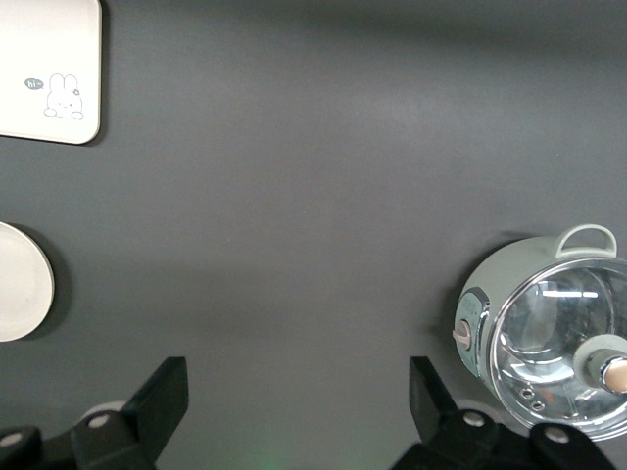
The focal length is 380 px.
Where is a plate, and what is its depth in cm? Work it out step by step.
Position in the image: (26, 279)
Endpoints: (26, 236), (26, 334)
Apparent span = 334 - 236 = 98 px
Real span ≈ 16.1 cm
Depth = focal length * real span / apparent span = 380 * 16.1 / 98 = 62.4 cm
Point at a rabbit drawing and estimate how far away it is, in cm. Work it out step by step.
Position in the image: (64, 100)
Endpoints: (63, 118), (67, 76)
Apparent span = sqrt((67 - 63)^2 + (118 - 76)^2) = 42 px
Real span ≈ 6.1 cm
Depth = focal length * real span / apparent span = 380 * 6.1 / 42 = 55.2 cm
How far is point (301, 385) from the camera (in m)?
0.629
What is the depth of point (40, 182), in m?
0.586
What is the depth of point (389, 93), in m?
0.544
